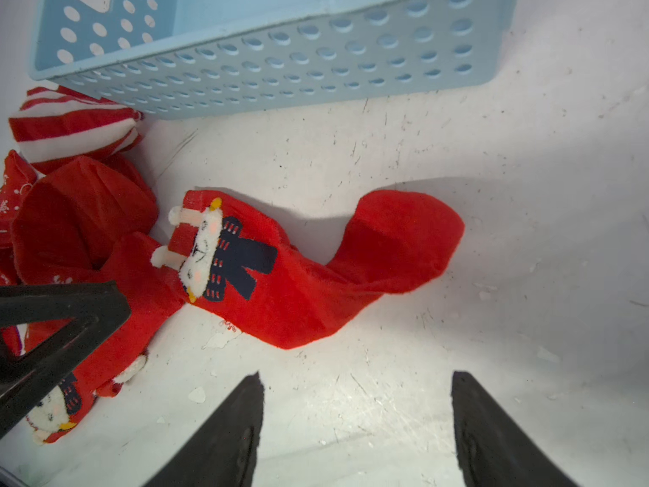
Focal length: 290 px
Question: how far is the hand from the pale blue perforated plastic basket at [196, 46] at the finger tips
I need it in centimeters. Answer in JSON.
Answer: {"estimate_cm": 15.9}

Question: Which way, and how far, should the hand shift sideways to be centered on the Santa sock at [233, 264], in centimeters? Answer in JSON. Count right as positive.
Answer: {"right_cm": -8.8}

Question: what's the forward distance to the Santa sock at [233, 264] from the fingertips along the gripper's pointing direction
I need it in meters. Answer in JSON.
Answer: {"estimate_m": 0.108}

